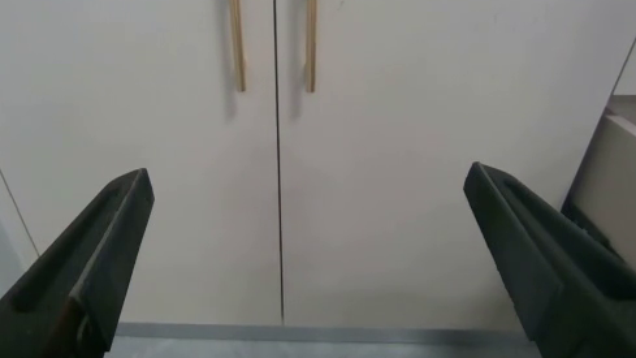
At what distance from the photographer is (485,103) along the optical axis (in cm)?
54.1

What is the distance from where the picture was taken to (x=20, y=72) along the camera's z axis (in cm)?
49.3

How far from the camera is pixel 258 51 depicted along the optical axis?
1.625 ft

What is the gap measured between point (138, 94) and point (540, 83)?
1.610 ft

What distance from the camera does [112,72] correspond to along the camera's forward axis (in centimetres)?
49.9

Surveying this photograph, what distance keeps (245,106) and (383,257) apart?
1.067 feet

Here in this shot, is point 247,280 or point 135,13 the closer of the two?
point 135,13

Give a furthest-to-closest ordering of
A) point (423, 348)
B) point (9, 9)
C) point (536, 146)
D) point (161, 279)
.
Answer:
point (423, 348) > point (161, 279) > point (536, 146) > point (9, 9)

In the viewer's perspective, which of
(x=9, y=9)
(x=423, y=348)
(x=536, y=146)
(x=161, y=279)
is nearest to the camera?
(x=9, y=9)

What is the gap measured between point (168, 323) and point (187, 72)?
0.53 m

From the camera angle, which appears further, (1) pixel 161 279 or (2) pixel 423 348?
(2) pixel 423 348

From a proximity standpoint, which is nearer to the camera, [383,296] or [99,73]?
[99,73]

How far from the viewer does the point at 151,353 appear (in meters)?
0.81

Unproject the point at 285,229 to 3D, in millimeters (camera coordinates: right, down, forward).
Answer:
(-50, 78, 639)

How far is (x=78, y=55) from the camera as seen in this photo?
0.49 m

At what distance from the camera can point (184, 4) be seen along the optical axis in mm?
463

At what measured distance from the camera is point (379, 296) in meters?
0.72

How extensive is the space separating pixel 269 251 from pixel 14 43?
0.44 m

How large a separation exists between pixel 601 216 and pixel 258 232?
18.50 inches

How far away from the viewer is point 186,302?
721 millimetres

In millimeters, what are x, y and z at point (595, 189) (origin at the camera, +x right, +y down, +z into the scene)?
(370, 15, 592)

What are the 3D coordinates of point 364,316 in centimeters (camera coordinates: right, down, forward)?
(8.4, 24.8, 75.4)

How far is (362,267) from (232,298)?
0.766 feet
